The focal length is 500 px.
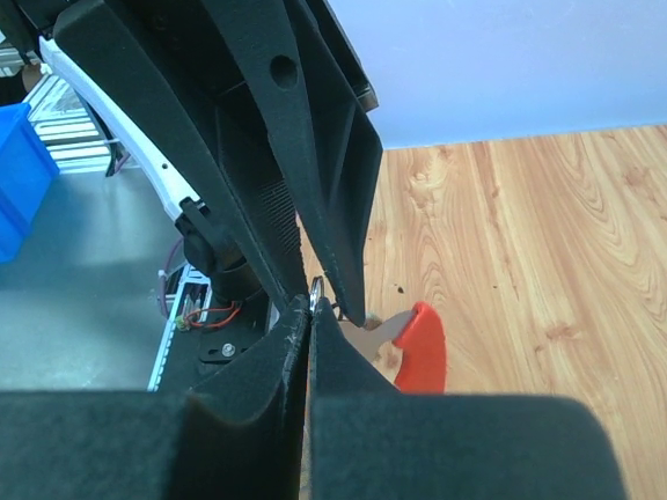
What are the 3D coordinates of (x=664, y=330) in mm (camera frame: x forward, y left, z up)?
(478, -318, -77)

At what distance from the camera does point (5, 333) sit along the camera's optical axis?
58.6 centimetres

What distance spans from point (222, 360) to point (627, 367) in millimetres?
389

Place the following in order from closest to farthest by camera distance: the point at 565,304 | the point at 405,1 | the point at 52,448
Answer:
1. the point at 52,448
2. the point at 565,304
3. the point at 405,1

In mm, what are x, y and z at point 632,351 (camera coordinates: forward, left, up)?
(468, -282, -95)

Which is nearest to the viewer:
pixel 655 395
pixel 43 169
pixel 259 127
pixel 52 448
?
pixel 52 448

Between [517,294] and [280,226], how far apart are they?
417 mm

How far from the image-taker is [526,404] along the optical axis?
0.109 feet

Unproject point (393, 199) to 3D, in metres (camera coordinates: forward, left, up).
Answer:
(0.652, -0.078, 0.066)

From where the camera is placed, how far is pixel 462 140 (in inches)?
31.00

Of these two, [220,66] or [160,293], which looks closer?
[220,66]

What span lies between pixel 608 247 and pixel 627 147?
0.190 m

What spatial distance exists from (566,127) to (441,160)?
9.03 inches

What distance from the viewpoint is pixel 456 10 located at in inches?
25.27

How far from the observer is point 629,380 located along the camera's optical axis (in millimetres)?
451

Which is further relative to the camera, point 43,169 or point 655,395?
point 43,169

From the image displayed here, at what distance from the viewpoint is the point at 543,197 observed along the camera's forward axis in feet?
2.030

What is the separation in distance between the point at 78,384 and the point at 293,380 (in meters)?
0.523

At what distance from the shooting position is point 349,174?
182mm

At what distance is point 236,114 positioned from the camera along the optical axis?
0.169 meters

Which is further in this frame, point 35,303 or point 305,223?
point 35,303

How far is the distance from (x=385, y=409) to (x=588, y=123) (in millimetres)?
841

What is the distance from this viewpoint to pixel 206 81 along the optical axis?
160 millimetres
